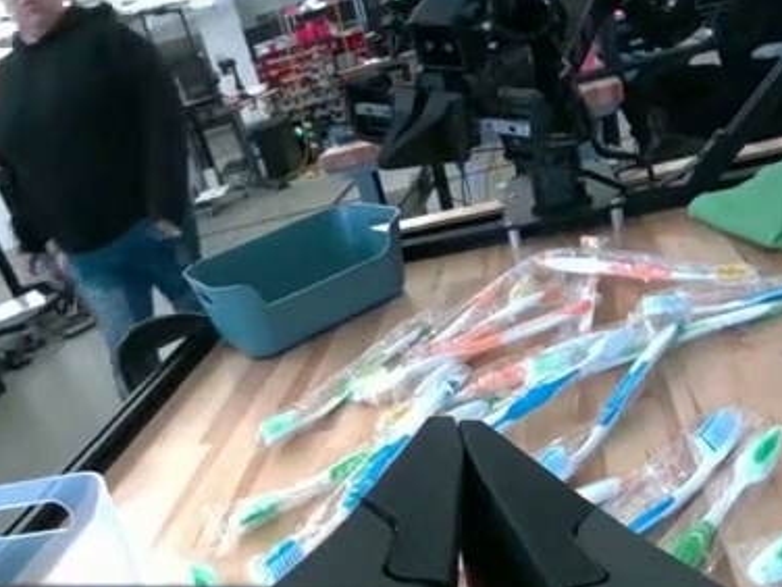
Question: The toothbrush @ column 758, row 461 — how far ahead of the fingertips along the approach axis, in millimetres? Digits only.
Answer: 186

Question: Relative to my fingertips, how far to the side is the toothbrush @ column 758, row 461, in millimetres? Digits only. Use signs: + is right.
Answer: 161

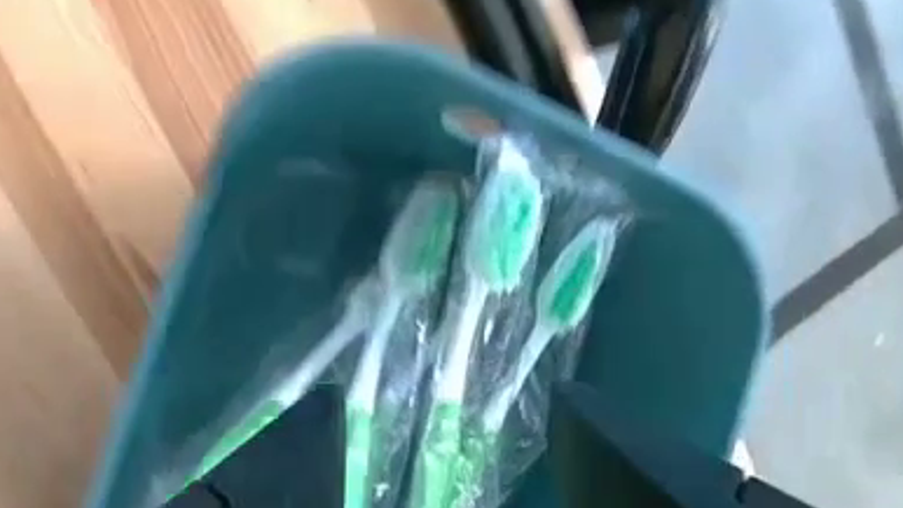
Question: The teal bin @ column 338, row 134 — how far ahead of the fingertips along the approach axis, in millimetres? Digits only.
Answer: 103

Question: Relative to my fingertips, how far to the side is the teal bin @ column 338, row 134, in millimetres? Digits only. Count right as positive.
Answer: -24

